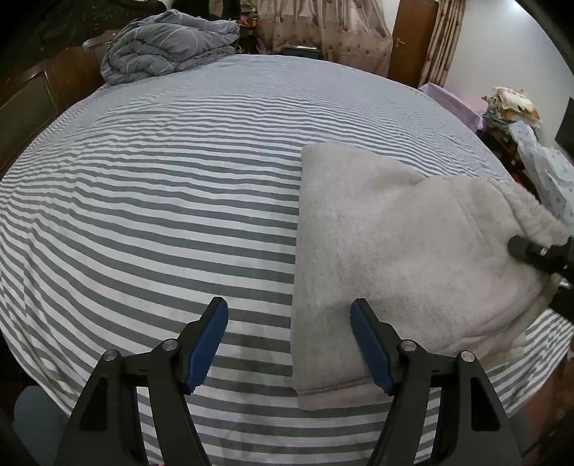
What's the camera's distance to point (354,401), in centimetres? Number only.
9.4
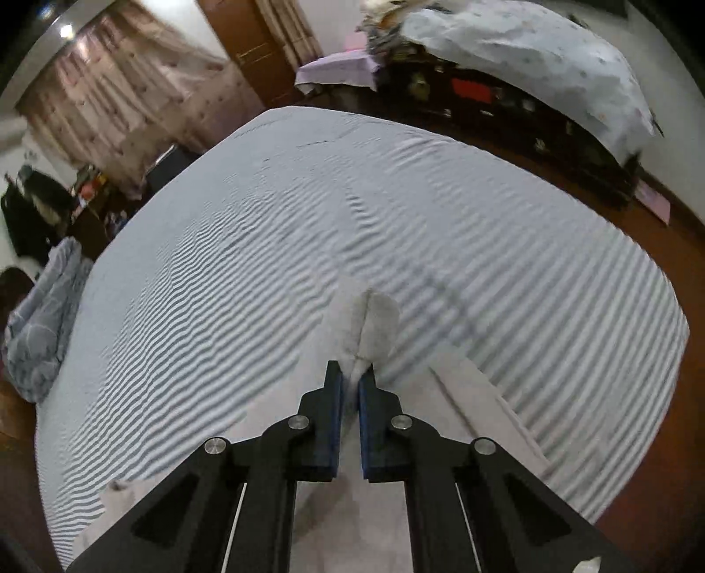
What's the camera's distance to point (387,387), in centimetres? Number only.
22.5
